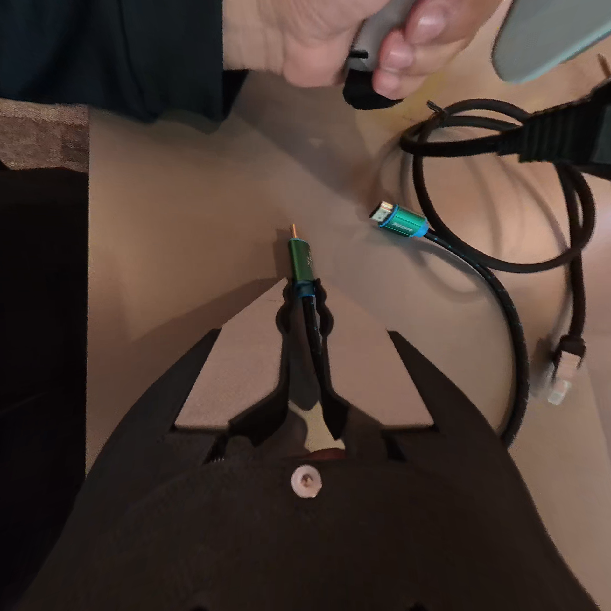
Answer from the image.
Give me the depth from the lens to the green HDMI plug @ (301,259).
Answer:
0.147m
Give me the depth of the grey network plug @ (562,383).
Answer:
0.193m
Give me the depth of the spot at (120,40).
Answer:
0.111m
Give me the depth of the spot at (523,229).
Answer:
0.230m
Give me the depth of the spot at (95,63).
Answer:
0.117m
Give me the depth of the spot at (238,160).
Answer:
0.164m
